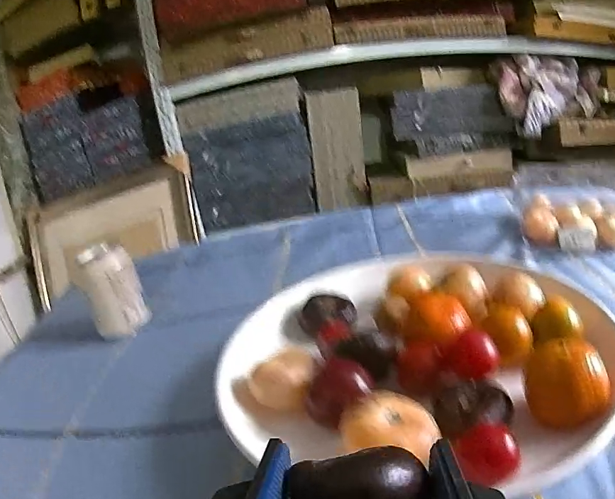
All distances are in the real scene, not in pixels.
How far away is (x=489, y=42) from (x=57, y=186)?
159.0 cm

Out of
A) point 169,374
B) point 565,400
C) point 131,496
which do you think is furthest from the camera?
point 169,374

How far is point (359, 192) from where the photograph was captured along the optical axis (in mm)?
1444

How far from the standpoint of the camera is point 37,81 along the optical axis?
138.2 cm

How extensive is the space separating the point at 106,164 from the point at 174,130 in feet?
1.031

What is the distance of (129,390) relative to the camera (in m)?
0.334

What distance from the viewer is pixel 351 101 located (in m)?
1.355

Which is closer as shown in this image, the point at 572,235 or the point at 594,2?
the point at 572,235

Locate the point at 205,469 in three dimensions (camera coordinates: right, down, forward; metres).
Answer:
(-0.065, 0.129, 0.235)

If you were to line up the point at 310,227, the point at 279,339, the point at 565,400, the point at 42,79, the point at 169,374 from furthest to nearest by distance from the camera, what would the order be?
1. the point at 42,79
2. the point at 310,227
3. the point at 169,374
4. the point at 279,339
5. the point at 565,400

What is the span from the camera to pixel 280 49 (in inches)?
49.20

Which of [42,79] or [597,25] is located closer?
[597,25]

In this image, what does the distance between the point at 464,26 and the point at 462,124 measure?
1.088 feet

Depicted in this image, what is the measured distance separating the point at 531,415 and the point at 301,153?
4.160 feet

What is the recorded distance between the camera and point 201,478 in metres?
0.228

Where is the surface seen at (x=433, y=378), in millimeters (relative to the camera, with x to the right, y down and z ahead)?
(72, 73, 235)

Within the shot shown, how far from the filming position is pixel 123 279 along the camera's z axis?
0.427m

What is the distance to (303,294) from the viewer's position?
0.353 metres

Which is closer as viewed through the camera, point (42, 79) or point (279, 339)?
point (279, 339)

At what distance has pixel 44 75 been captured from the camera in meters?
1.379

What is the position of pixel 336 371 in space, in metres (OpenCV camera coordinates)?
(0.015, 0.066, 0.229)

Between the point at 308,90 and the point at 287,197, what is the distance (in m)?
0.370

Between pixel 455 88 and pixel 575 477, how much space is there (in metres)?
1.332
